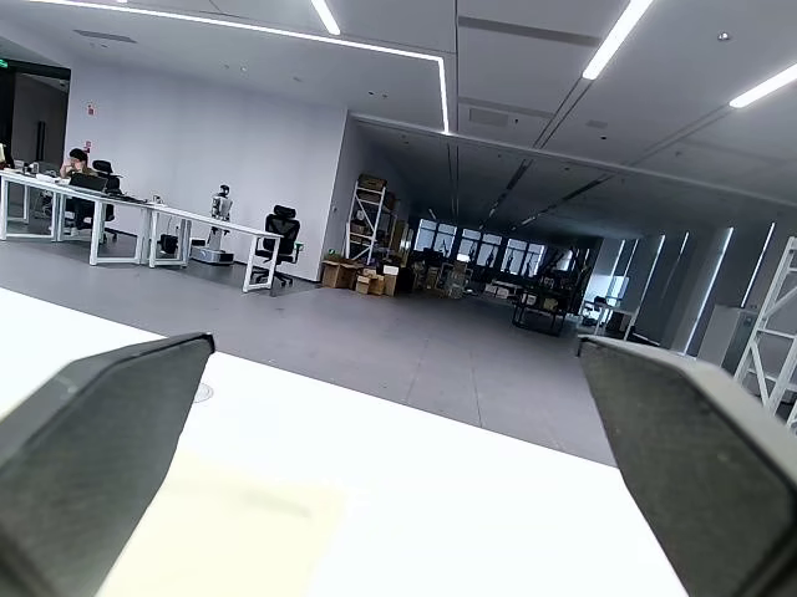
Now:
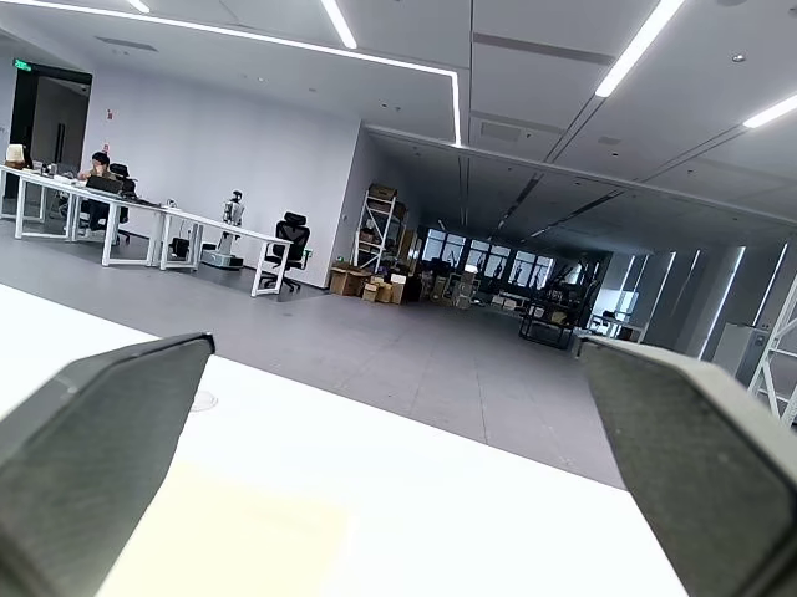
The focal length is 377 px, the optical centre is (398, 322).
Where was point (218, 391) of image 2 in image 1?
[215, 382]
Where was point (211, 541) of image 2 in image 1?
[216, 528]
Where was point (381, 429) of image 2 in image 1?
[379, 416]
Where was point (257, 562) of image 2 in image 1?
[262, 547]
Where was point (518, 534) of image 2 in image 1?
[515, 511]
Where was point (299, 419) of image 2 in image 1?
[297, 409]
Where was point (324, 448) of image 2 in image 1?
[323, 436]
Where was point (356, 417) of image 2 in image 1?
[354, 405]
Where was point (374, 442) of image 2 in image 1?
[372, 429]
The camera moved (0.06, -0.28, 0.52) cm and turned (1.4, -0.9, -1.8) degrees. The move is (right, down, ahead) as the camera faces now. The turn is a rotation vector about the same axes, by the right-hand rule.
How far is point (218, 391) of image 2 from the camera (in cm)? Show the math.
Same point in image 1: (215, 382)
Lens distortion: small
Corrected for the turn = (215, 382) rotated by (-1.4, 0.9, 1.8) degrees = (220, 385)
Parallax in y = 385 − 391 = -6 px, too small to triangulate
Depth by eye ≈ 44.1 cm
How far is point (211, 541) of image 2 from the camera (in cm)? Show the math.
Same point in image 1: (216, 528)
Lens distortion: small
Corrected for the turn = (216, 528) rotated by (-1.4, 0.9, 1.8) degrees = (214, 533)
Parallax in y = 533 − 541 = -8 px, too small to triangulate
Depth by eye ≈ 25.7 cm
